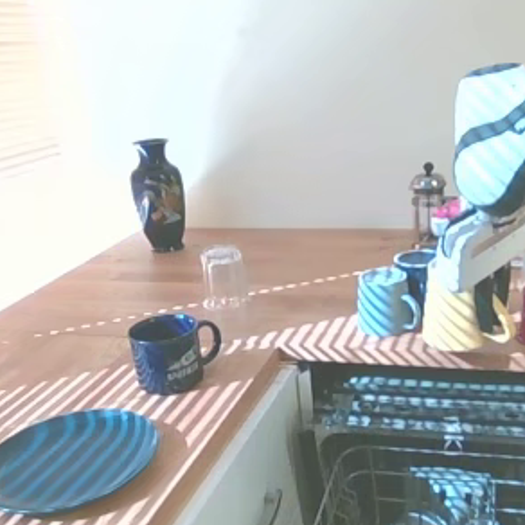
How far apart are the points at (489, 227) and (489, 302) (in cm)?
11.6
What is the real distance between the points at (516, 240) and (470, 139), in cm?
24.6
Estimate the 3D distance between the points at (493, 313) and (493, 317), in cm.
0.6
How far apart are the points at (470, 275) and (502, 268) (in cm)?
8.4
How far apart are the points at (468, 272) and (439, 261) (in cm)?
4.0
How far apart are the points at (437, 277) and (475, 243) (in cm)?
6.2
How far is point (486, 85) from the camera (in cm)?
80.0
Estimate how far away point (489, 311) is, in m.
0.970
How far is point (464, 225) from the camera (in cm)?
87.9
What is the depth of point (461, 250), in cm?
86.6
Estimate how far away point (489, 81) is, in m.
0.798
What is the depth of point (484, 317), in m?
0.986
